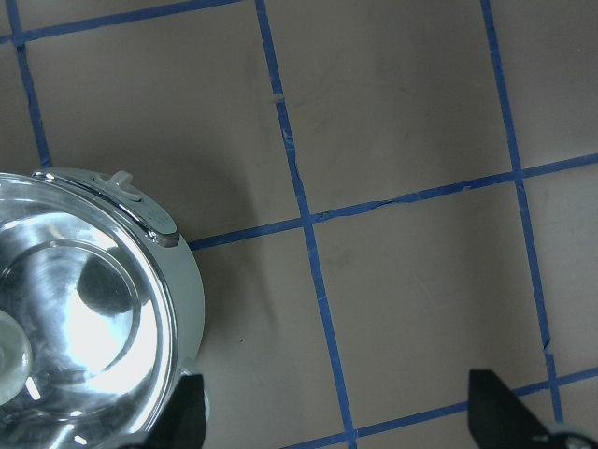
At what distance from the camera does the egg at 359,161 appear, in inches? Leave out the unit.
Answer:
Can't see any egg
What's the distance to the surface at 499,266 from the camera position, in inches? Leave out the unit.
Answer:
18.7
What distance is the surface at 227,340 from the camera at, in inches? Leave out the unit.
Answer:
17.9
